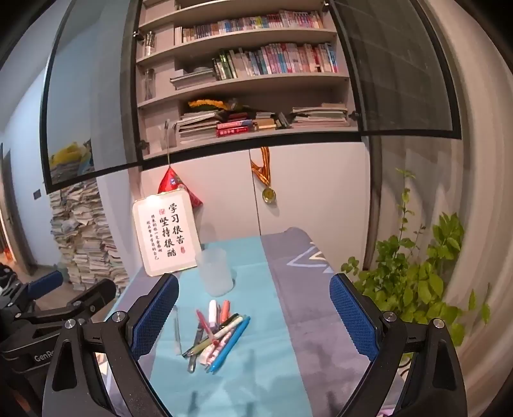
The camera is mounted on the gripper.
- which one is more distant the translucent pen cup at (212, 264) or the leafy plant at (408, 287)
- Of the translucent pen cup at (212, 264) and the leafy plant at (408, 287), the camera is farther from the leafy plant.
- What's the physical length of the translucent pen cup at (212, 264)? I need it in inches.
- The maximum extent of the translucent pen cup at (212, 264) is roughly 5 in.
